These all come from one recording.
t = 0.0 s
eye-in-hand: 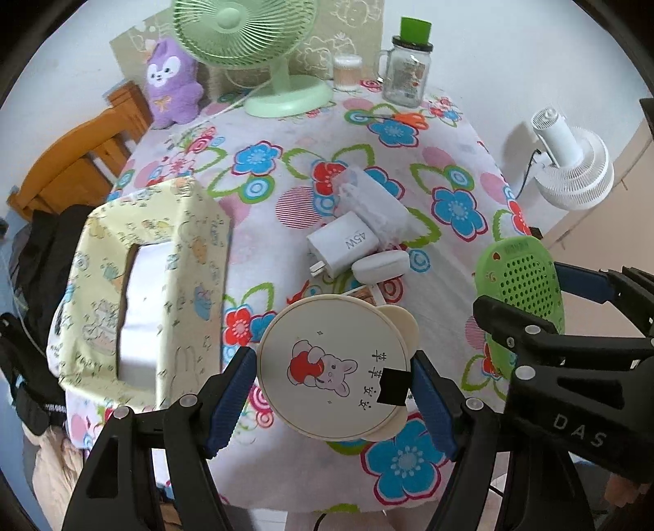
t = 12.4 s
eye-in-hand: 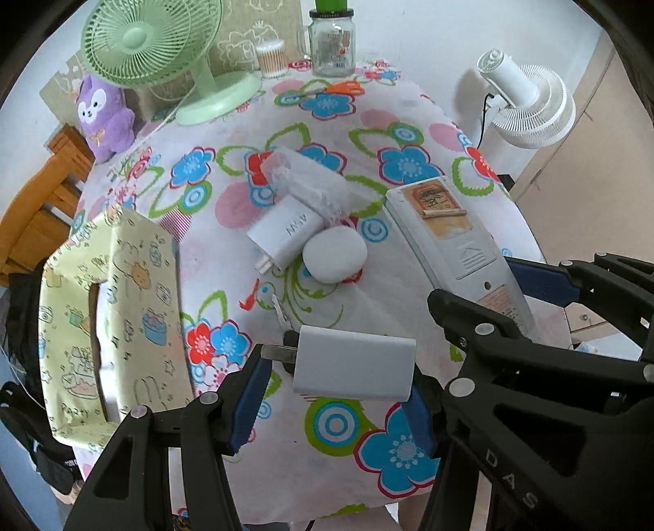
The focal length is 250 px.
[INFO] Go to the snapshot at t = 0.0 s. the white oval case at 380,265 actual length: 2.1 inches
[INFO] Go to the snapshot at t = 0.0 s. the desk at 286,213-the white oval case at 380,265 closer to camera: The white oval case
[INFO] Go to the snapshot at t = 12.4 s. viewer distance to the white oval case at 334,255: 8.3 inches
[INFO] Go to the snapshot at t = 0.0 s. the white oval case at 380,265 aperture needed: 1.0 inches
